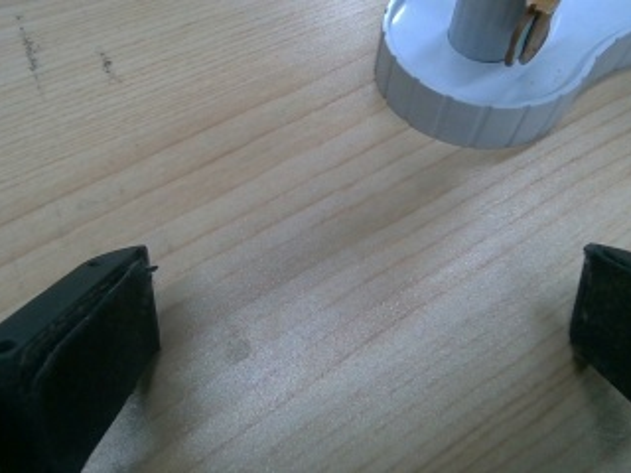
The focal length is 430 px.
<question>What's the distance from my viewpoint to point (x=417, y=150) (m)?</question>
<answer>Point (x=417, y=150) has a depth from the camera of 0.118 metres.</answer>
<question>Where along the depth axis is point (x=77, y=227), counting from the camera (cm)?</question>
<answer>Point (x=77, y=227) has a depth from the camera of 10.9 centimetres.</answer>
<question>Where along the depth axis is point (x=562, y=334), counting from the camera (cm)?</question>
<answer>In this image, the depth of point (x=562, y=334) is roughly 9.5 centimetres.</answer>
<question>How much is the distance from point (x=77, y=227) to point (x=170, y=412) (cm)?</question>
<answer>The direct distance between point (x=77, y=227) and point (x=170, y=412) works out to 5.3 centimetres.</answer>
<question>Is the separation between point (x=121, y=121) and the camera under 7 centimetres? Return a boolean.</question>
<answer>False</answer>
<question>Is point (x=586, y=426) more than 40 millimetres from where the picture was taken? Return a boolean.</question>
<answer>True</answer>
